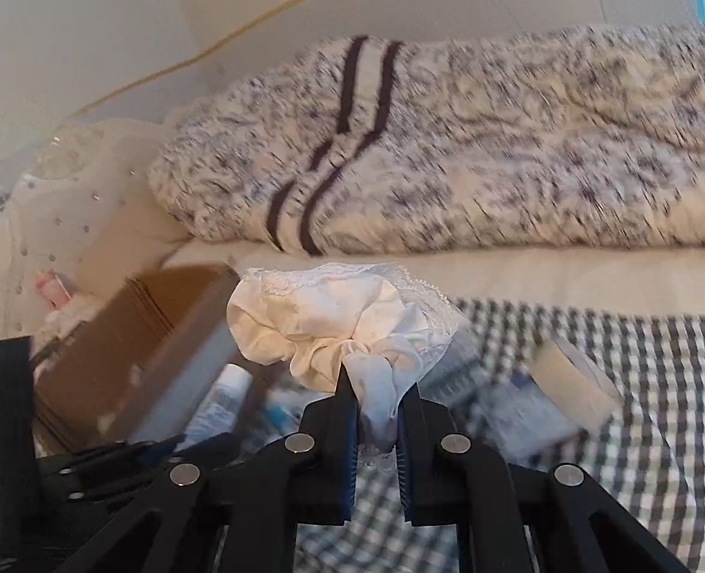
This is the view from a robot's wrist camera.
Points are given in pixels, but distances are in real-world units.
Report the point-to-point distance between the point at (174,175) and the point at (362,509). Approximately 0.948 meters
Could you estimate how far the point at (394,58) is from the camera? Approximately 0.827 meters
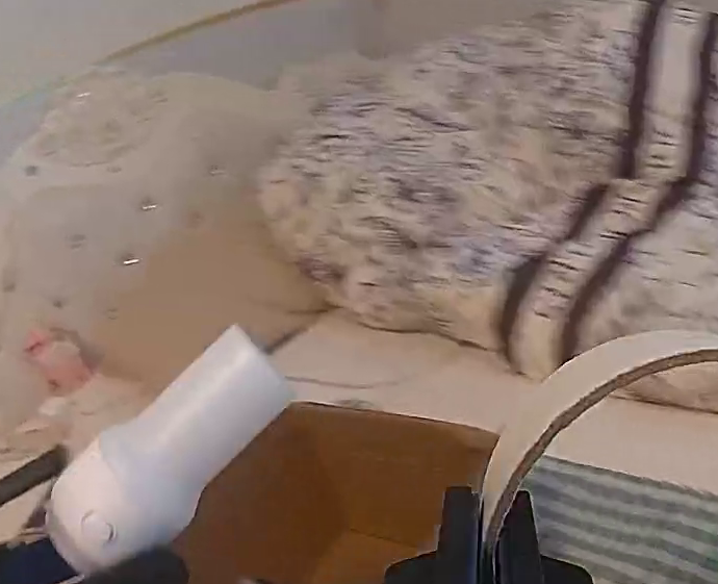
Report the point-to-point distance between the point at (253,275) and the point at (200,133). Approximately 0.558 meters
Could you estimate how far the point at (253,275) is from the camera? Approximately 1.081 meters
